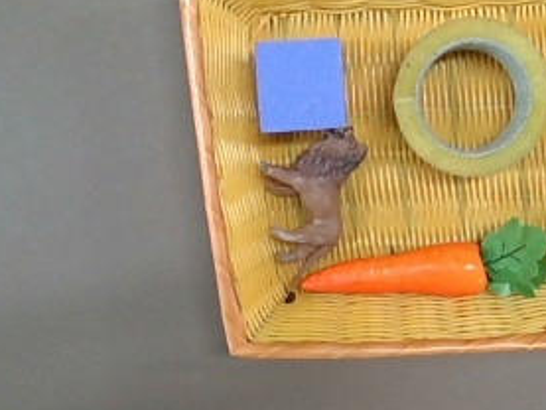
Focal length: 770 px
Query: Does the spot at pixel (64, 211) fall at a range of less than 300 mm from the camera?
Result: No
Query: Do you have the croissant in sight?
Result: No
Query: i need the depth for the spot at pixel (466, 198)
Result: 580 mm
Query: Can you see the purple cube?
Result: Yes
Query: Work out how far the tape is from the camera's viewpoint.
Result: 574 mm
